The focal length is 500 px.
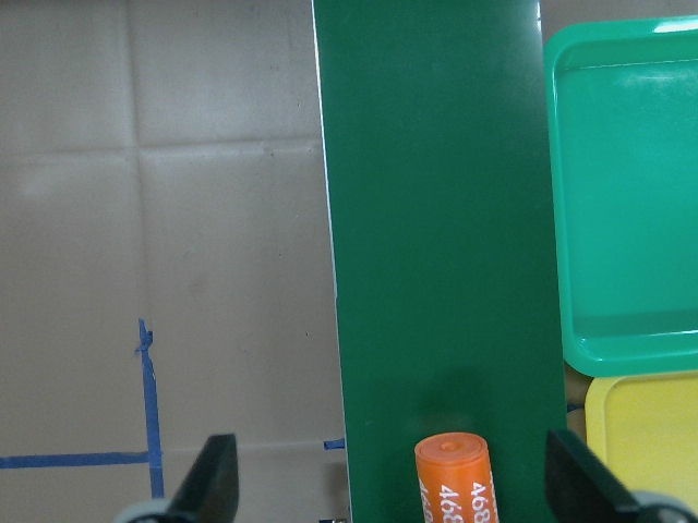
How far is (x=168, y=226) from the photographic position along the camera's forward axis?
40.6 centimetres

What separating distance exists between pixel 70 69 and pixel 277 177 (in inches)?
7.40

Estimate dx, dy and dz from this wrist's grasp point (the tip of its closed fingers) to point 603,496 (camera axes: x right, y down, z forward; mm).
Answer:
(44, -7, -48)

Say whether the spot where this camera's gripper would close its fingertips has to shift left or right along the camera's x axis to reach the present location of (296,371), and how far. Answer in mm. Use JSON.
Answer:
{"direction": "left", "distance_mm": 59}

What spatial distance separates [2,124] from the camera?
15.93 inches

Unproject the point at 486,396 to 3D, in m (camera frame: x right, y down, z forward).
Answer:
(0.087, 0.092, 0.335)

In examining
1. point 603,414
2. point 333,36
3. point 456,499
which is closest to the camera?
point 456,499

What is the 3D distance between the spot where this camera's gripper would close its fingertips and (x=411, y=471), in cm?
19.6

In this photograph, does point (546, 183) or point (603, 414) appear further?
point (603, 414)

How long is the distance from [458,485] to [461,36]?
275 mm

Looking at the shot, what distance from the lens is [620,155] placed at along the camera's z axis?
40.0cm

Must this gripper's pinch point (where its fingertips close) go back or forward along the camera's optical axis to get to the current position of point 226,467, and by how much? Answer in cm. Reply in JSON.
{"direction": "back", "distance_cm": 2.7}

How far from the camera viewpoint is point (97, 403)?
1.346 ft

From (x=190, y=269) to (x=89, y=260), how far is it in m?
0.082

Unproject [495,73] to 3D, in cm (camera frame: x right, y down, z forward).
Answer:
(9.2, -12.1, 32.9)

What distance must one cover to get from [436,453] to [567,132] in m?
0.268

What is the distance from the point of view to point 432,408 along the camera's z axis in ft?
1.099

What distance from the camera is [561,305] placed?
14.73 inches

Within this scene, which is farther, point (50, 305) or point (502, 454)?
point (50, 305)

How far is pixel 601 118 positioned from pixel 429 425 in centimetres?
27.4

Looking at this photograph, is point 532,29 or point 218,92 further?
point 218,92

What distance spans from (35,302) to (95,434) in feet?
0.388

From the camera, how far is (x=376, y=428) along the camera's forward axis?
1.097 feet

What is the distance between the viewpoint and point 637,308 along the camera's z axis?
0.401 meters

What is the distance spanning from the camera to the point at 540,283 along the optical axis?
1.095 feet

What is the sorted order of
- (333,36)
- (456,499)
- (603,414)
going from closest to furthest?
1. (456,499)
2. (333,36)
3. (603,414)

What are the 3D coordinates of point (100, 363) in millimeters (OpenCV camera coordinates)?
(-207, 86, 409)
